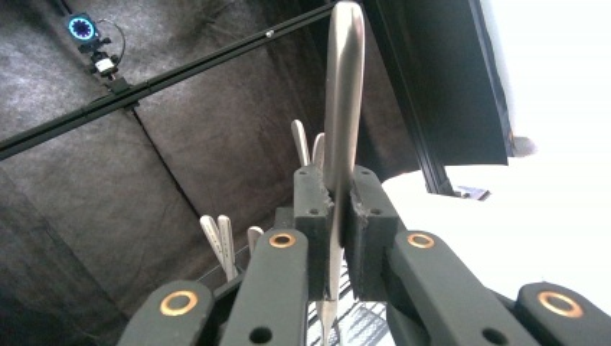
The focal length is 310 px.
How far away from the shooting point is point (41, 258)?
2.878 ft

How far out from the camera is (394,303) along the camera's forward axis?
7.4cm

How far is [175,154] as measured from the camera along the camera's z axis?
1092 millimetres

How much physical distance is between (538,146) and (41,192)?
6.967 feet

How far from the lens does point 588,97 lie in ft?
4.463

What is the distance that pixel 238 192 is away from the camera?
1.205m

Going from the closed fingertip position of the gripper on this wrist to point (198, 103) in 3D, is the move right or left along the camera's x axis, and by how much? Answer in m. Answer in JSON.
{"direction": "left", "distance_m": 0.376}

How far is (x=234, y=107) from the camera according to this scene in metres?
1.136

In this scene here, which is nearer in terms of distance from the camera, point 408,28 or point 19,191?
point 19,191

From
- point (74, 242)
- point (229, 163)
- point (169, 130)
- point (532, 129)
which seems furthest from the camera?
point (532, 129)

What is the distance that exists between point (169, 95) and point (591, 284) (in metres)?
1.105

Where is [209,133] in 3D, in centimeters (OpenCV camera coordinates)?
(-33.8, -14.1, 112.3)

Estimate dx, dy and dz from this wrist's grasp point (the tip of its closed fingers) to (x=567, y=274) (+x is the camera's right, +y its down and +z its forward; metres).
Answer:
(0.244, 0.090, 0.186)

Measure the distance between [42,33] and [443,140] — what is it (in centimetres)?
152.0

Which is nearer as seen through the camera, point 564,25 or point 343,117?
point 343,117

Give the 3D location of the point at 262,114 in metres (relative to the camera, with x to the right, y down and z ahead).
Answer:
(-0.155, -0.220, 1.190)

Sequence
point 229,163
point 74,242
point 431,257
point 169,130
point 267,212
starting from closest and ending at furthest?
1. point 431,257
2. point 74,242
3. point 169,130
4. point 229,163
5. point 267,212

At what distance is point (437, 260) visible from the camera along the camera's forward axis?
6.5 cm

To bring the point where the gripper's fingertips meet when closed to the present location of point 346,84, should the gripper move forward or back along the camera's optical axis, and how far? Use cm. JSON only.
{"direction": "back", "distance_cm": 3.3}

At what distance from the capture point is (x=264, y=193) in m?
1.255

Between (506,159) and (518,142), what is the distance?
1.656ft

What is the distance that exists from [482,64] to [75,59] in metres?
1.406

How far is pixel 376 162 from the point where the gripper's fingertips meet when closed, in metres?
1.472

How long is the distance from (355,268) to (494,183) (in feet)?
5.745

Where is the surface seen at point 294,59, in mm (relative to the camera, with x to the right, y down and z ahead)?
(-36, -441, 1223)

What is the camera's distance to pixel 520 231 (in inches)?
14.78

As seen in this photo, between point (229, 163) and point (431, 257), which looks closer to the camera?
point (431, 257)
